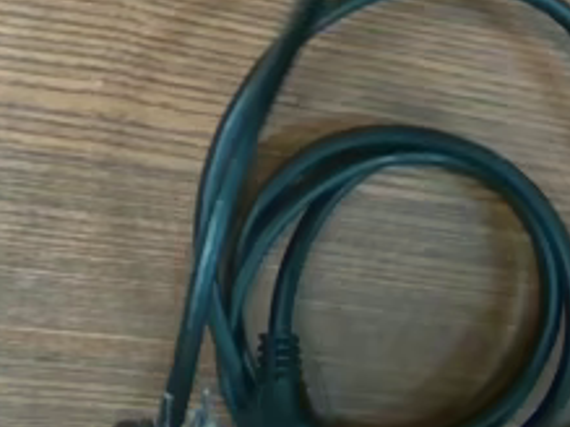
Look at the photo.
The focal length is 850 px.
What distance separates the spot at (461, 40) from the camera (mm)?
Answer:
243 mm
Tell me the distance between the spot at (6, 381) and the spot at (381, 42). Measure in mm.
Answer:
134 mm
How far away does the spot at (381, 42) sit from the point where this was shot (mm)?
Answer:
235 mm
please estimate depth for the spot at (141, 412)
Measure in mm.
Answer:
221 mm
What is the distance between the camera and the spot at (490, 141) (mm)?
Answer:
248 mm
